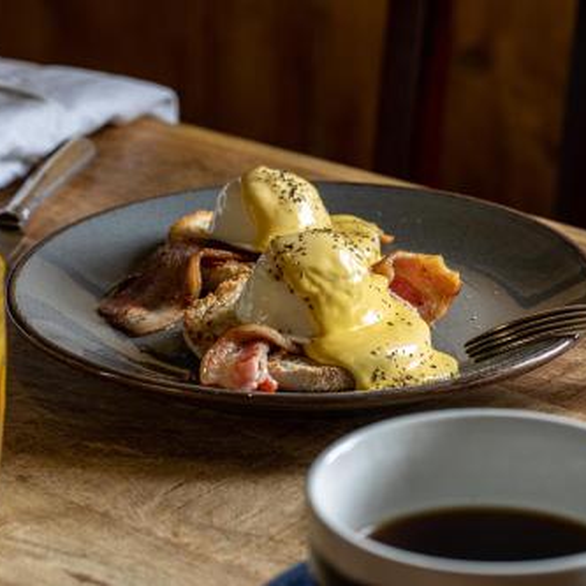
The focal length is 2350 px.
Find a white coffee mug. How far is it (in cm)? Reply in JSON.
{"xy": [500, 479], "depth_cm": 76.1}
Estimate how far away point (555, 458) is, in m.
0.759
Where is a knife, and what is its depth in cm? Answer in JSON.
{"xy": [34, 197], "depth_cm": 118.0}
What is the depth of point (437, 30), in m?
1.438
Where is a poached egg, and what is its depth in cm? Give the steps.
Location: (342, 307)
Edges: (264, 252), (440, 379)
Span in pixels = √((440 - 264)² + (379 - 252)²) = 217 px
Real span ≈ 8.8 cm
Depth = focal length × real span / span in pixels = 2350 × 8.8 / 217 = 95.3 cm
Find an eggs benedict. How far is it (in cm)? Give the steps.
Location: (289, 293)
Edges: (120, 282), (437, 317)
Span in pixels = √((437 - 120)² + (317 - 282)²) = 319 px
Real span ≈ 13.1 cm
Depth = focal length × real span / span in pixels = 2350 × 13.1 / 319 = 96.5 cm
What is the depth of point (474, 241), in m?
1.105
